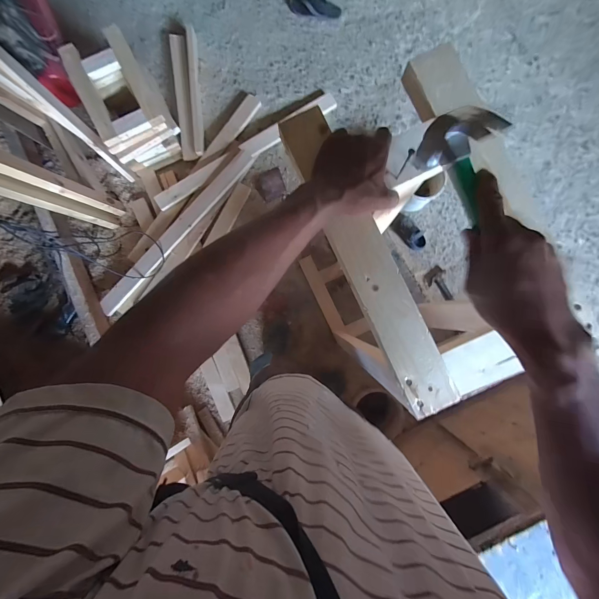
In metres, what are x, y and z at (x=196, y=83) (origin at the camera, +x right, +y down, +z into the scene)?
(-0.479, -1.001, 1.390)

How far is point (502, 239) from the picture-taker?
277mm

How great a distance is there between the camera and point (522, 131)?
1.416 m

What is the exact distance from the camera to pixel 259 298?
297 millimetres

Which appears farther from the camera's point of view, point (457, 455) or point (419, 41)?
point (419, 41)

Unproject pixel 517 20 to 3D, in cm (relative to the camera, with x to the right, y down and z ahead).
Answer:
(102.9, -132.0, 141.9)

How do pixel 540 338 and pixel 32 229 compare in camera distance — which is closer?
pixel 540 338

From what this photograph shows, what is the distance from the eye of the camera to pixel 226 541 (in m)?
0.155

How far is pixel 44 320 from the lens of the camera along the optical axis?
1373mm

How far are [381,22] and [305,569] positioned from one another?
6.517 ft

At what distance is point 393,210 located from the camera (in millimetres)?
537

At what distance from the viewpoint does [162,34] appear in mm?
1428

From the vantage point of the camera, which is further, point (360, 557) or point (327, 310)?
point (327, 310)

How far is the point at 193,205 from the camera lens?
1.371 meters

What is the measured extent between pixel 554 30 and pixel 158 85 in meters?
1.882

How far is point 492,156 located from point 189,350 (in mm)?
1667

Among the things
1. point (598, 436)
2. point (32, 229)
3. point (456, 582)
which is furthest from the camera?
point (32, 229)

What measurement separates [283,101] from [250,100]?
16.0cm

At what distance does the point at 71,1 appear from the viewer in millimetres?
1379

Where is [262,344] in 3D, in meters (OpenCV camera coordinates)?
(-0.176, 0.217, 1.434)

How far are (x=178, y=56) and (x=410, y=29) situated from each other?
110.1cm

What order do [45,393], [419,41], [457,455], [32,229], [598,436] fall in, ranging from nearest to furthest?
[45,393]
[598,436]
[457,455]
[32,229]
[419,41]

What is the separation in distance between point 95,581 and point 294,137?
45.4 centimetres
